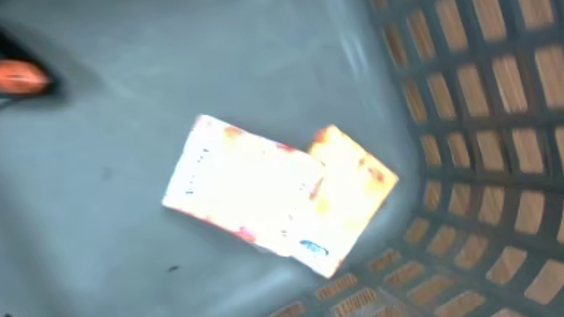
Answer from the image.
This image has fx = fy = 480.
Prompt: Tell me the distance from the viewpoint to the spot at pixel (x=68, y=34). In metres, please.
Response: about 0.255 meters

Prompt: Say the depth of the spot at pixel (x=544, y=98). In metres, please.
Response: about 0.210 meters

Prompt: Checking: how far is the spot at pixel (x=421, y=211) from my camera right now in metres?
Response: about 0.297 meters

